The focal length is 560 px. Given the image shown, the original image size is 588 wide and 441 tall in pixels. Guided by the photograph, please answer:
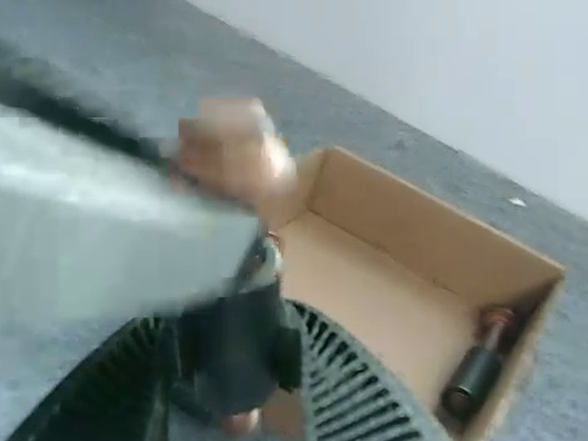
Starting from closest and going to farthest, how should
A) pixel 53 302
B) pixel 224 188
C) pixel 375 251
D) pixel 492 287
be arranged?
pixel 53 302
pixel 224 188
pixel 492 287
pixel 375 251

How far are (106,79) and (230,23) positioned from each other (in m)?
0.192

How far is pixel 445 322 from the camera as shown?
326 mm

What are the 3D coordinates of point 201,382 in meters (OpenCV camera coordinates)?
(-0.019, 0.033, 0.117)

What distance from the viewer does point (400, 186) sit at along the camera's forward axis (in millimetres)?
329

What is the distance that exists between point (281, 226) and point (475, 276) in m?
0.119

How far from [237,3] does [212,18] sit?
0.086 metres

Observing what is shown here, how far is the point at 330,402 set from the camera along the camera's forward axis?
0.092m

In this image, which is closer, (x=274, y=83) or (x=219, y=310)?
(x=219, y=310)

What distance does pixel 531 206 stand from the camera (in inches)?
18.38

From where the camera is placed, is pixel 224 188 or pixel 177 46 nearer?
pixel 224 188

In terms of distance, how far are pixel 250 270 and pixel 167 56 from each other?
0.506 meters

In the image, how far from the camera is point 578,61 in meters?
0.415

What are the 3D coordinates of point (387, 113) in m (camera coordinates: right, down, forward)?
(0.089, -0.102, 0.533)

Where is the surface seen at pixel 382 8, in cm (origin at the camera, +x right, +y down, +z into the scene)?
(7.9, -19.0, 50.1)

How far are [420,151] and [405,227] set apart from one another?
0.623 feet

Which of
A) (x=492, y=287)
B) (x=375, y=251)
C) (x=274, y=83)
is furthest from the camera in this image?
(x=274, y=83)

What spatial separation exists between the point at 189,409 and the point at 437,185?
0.964 ft

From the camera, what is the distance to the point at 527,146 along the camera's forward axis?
18.06 inches

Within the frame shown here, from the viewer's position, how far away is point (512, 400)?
0.294 metres

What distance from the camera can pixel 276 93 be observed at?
1.794 ft

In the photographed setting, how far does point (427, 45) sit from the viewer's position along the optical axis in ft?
1.593
